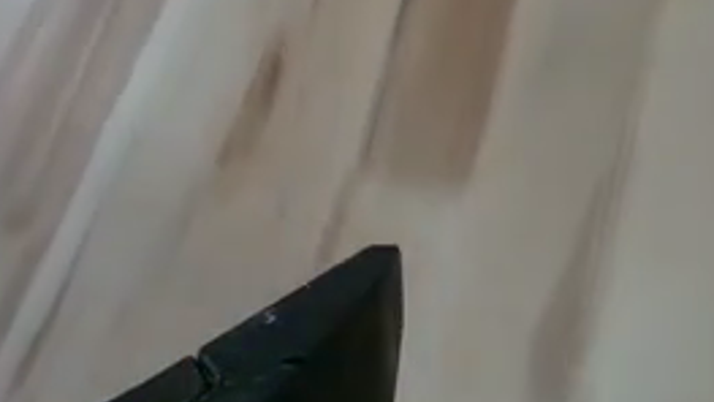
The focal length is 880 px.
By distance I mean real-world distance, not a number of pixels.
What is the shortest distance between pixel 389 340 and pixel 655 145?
0.682 ft

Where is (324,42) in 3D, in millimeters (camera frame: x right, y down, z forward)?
(-11, -58, 328)

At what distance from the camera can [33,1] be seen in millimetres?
365

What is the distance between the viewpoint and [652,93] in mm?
290

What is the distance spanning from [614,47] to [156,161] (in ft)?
0.540

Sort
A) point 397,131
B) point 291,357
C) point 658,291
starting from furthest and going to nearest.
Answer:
1. point 397,131
2. point 658,291
3. point 291,357

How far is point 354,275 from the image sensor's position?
98mm

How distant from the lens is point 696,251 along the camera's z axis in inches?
10.37

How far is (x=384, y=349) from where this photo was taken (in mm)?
98

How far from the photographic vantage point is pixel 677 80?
29.0 centimetres

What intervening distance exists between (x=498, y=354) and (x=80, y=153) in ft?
0.538

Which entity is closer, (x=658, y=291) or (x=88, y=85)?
(x=658, y=291)

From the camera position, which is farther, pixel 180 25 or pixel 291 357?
pixel 180 25

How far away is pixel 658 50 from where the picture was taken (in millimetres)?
297

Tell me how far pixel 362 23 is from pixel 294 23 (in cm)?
2.6

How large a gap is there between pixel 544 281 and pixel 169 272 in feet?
0.396

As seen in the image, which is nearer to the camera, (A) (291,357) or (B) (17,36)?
(A) (291,357)

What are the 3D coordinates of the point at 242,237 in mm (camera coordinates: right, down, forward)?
(-35, 12, 301)

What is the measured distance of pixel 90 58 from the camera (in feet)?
1.139

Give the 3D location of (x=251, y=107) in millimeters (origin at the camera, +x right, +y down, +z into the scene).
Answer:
(-36, -34, 323)

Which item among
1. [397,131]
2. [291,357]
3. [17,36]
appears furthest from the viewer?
[17,36]

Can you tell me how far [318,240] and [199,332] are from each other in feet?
0.150

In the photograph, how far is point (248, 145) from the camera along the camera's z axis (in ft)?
1.038
